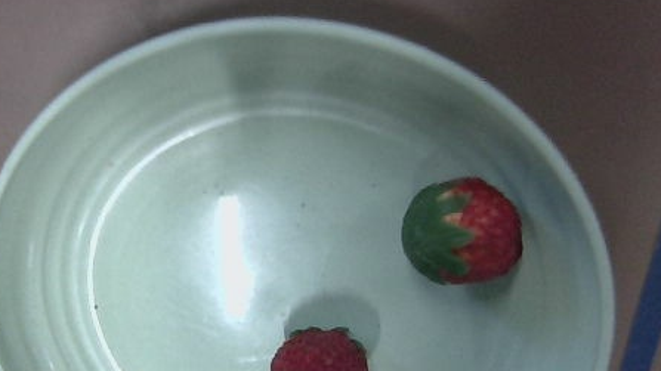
farther target (the plate at (203, 201), the strawberry at (460, 223)) - the plate
the strawberry at (460, 223) est. width - 32 millimeters
